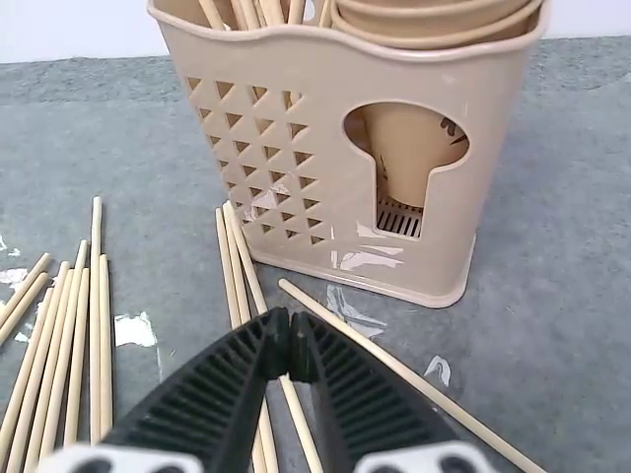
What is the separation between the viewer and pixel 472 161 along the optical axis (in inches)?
6.56

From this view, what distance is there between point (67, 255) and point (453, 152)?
26.5 centimetres

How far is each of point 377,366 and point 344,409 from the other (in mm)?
16

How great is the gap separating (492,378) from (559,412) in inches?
1.28

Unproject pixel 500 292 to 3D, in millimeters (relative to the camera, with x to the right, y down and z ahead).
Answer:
(100, 32, 256)

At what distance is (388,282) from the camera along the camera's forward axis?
0.255 metres

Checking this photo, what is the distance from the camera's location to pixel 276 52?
158 mm

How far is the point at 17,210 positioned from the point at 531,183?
0.378 metres

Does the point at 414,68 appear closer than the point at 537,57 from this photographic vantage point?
Yes

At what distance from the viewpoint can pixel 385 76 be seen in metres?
0.148

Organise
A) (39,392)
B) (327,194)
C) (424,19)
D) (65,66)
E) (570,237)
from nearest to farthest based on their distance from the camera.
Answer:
1. (424,19)
2. (327,194)
3. (39,392)
4. (570,237)
5. (65,66)

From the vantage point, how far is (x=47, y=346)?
0.259 metres

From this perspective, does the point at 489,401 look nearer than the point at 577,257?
Yes

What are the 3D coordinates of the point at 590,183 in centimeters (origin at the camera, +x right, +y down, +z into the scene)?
(17.9, -3.6, 30.2)

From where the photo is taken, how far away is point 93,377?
242 millimetres

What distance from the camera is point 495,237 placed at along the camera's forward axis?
0.281 metres

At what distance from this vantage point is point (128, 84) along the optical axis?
1.451ft

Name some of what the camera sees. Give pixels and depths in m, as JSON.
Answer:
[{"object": "beige basket", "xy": [325, 168], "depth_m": 0.197}, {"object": "wooden chopstick", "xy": [69, 345], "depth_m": 0.256}]
